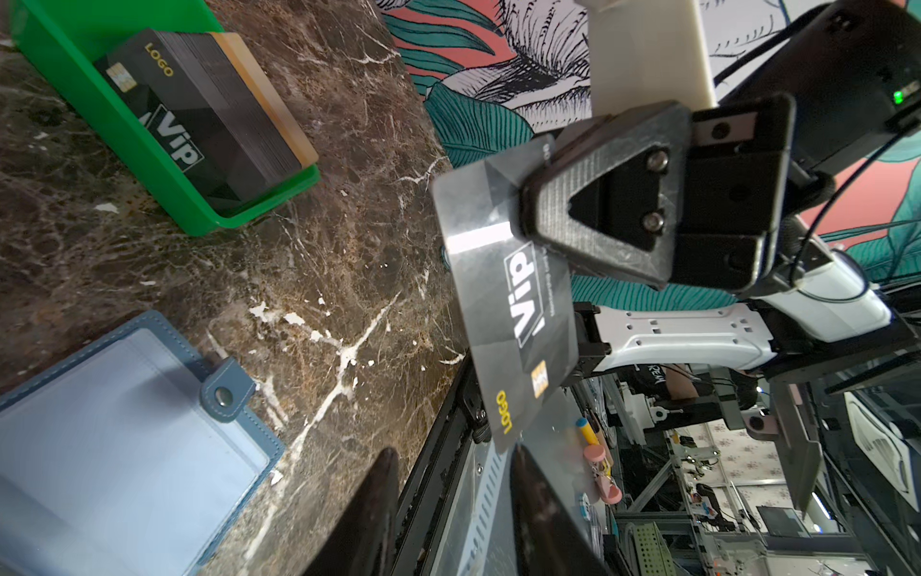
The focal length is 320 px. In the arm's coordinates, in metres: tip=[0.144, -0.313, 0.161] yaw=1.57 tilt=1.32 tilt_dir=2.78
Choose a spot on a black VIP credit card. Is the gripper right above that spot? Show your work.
Black VIP credit card: at (510, 274)
Where the gripper would land: (209, 502)
Error right in the image ≈ -0.013 m, after correcting for the viewing angle (in raw pixels, the point is right of the landing spot)
Error up in the image ≈ 0.043 m
Image right, in the arm's axes = (cos(yaw), sin(yaw)) = (cos(1.57), sin(1.57)) = (0.001, 1.000)
Image up, in the arm's axes = (-sin(yaw), cos(yaw)) = (-1.000, 0.001)
Move = error right × image right + error up × image up = -0.013 × (0.001, 1.000) + 0.043 × (-1.000, 0.001) = (-0.043, -0.013) m
Target = tip + move = (0.144, -0.313) + (-0.043, -0.013) = (0.101, -0.326) m
Length of the move = √((-0.043)² + (-0.013)²) = 0.045 m
Lined up (within 0.02 m)? 0.045 ≥ 0.02, so no
